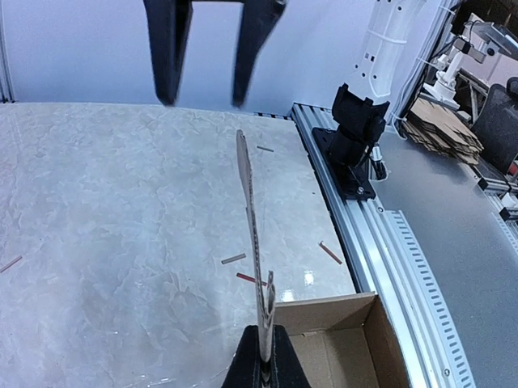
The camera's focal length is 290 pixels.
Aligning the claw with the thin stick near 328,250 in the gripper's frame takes 9.1 cm right and 14.3 cm down.
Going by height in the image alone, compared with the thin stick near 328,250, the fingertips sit lower.
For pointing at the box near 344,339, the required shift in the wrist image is down.
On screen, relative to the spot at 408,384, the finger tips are higher.
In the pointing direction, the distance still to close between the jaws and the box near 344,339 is 10.8 cm.
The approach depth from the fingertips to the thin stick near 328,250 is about 23.6 cm.
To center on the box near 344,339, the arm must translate right.
